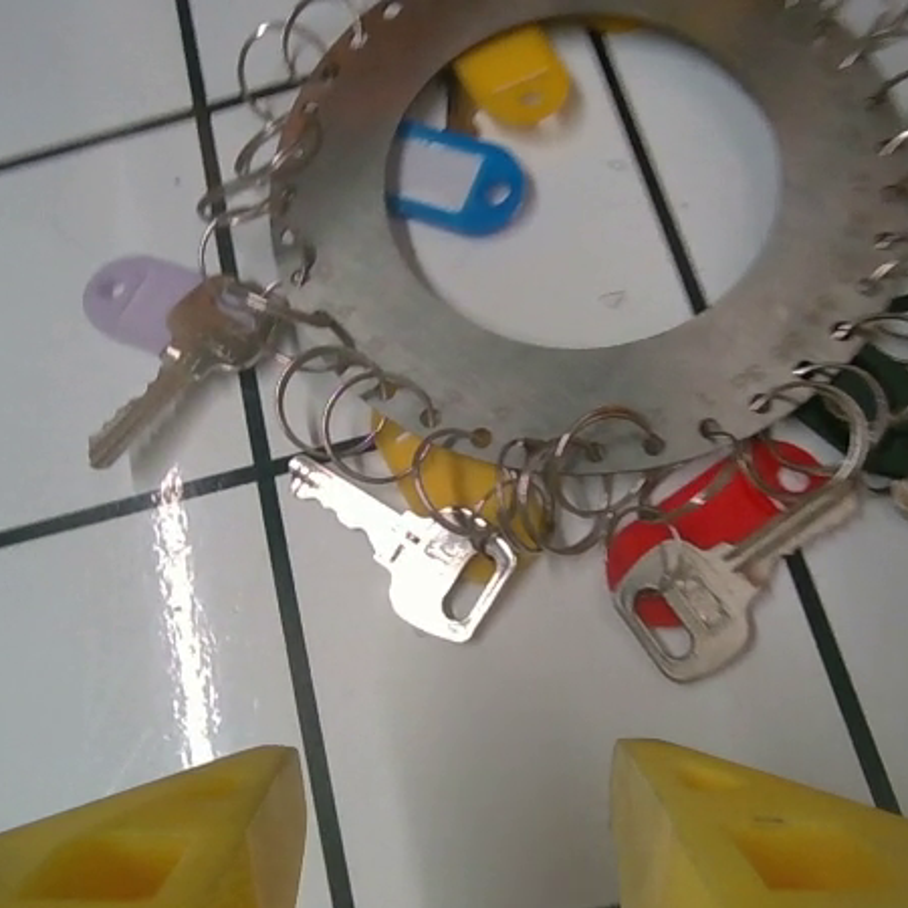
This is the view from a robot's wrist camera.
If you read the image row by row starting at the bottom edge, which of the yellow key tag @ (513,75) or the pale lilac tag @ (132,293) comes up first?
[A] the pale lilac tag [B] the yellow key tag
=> A
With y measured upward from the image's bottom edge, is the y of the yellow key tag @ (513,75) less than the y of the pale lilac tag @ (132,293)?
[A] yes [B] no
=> B
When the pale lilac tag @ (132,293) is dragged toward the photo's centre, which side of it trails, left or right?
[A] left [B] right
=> A
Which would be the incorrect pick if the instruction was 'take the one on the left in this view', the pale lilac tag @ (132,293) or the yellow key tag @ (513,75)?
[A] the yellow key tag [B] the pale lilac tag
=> A
